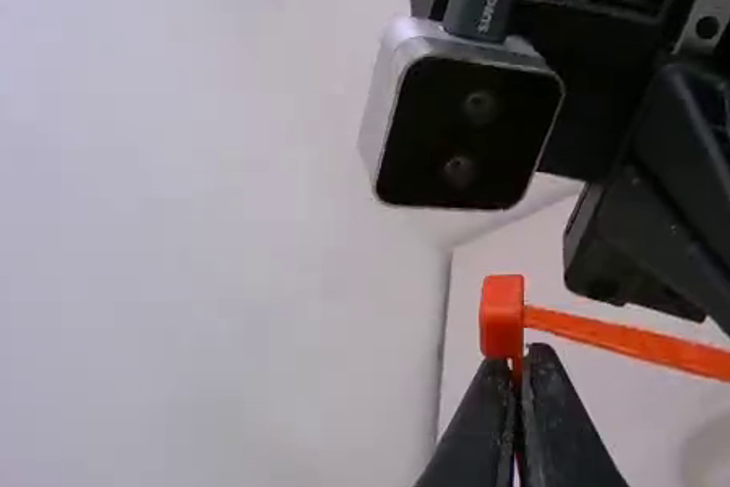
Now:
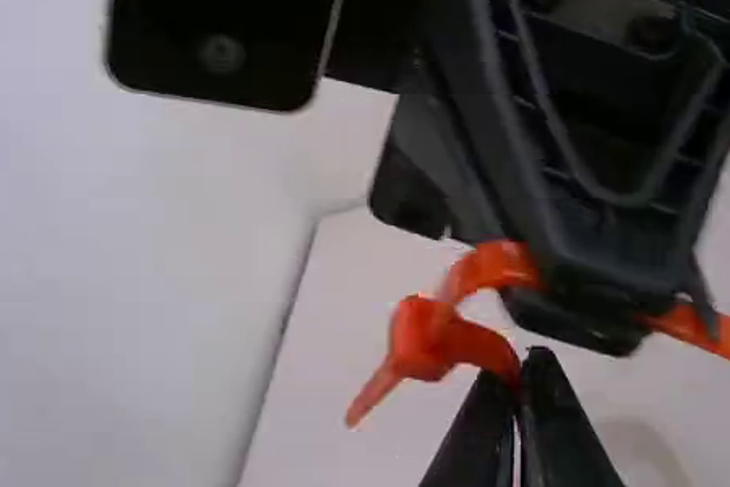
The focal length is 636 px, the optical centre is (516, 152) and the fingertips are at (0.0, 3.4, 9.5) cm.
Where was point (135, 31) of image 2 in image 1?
[399, 162]
